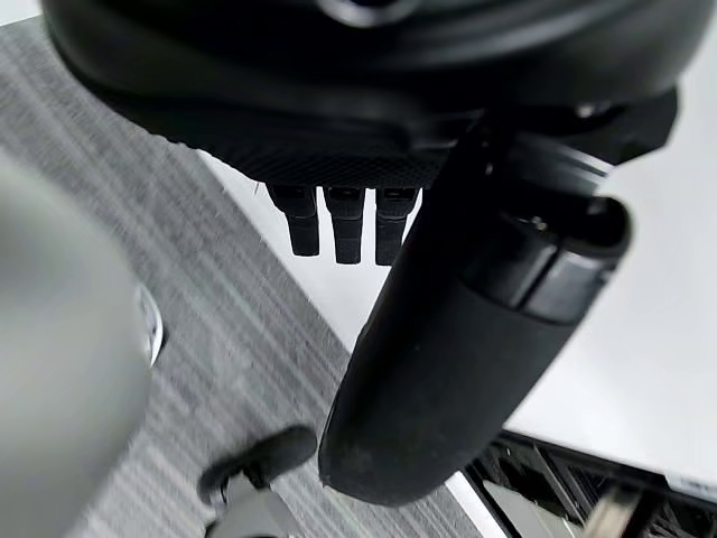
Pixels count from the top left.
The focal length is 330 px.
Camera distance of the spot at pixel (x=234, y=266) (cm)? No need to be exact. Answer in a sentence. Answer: The spot at pixel (x=234, y=266) sits about 62 cm away.
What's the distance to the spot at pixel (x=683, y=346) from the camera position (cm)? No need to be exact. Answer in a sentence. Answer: Its depth is about 18 cm.
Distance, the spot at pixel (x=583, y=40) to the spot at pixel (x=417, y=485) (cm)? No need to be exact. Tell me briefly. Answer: Approximately 7 cm.
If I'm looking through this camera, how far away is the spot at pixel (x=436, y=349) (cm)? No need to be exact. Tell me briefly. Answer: Somewhere near 5 cm.
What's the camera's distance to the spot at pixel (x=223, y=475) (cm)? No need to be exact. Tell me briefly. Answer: Approximately 56 cm.
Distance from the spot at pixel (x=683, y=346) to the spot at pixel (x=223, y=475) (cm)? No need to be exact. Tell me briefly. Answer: Roughly 64 cm in a straight line.
